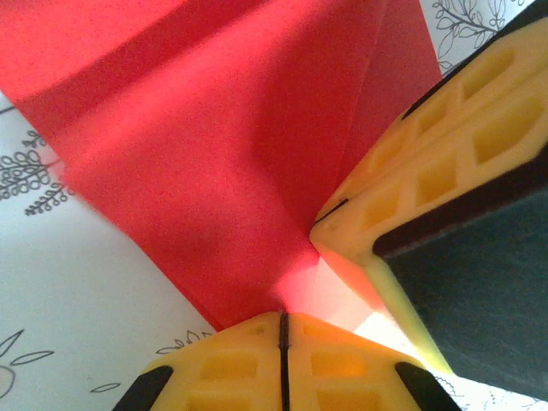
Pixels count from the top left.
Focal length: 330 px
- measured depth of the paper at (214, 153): 8 centimetres
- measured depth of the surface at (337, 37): 8 centimetres
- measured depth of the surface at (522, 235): 4 centimetres
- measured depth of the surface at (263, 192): 8 centimetres
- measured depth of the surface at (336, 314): 10 centimetres
